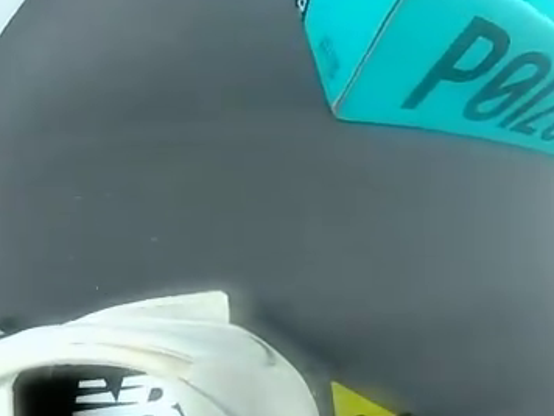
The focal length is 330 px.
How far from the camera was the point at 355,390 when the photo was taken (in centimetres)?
18.0

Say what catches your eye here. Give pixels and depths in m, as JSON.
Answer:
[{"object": "teal box", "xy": [447, 42], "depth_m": 0.175}]

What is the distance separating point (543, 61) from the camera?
0.175m

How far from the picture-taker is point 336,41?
0.749 ft

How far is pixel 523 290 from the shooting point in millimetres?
235

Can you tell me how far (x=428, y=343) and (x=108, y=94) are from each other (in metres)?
0.311

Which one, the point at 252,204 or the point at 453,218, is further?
the point at 453,218

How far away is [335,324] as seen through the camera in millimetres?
195

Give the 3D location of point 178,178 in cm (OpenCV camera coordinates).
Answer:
(-6.6, -2.1, 21.4)

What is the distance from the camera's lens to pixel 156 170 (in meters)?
0.213

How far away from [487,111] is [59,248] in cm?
35.5

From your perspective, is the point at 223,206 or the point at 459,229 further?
the point at 459,229

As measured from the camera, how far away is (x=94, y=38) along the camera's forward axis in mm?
255

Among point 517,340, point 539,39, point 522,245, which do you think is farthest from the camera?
point 522,245

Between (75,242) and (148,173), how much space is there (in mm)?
67

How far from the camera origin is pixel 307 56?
0.928ft

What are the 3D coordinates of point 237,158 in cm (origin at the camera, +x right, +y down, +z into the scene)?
(-2.8, -3.5, 22.8)

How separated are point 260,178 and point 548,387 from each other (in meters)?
0.333
